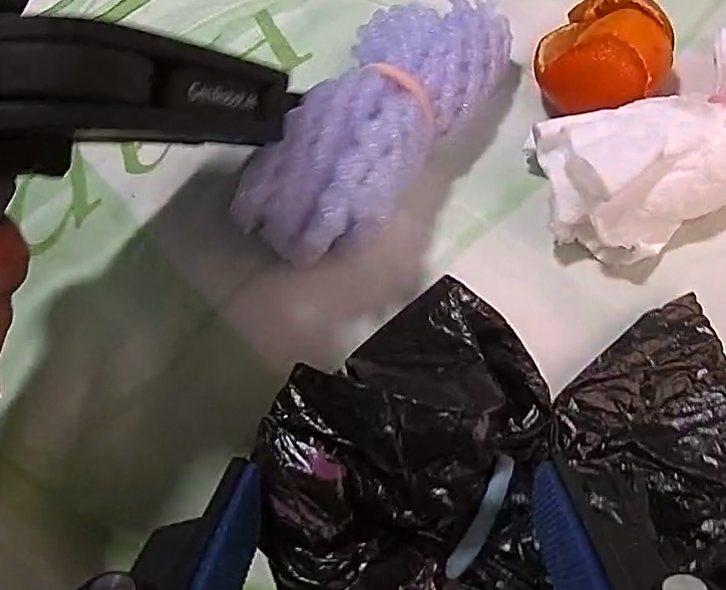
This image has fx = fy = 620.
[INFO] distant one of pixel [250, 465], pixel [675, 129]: pixel [675, 129]
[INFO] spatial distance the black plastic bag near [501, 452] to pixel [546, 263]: 7.2 centimetres
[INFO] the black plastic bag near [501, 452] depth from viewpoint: 11.5 centimetres
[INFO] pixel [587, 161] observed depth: 14.8 centimetres
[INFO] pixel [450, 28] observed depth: 17.9 centimetres
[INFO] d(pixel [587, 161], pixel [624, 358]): 5.3 centimetres
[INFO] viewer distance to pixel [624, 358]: 12.9 centimetres
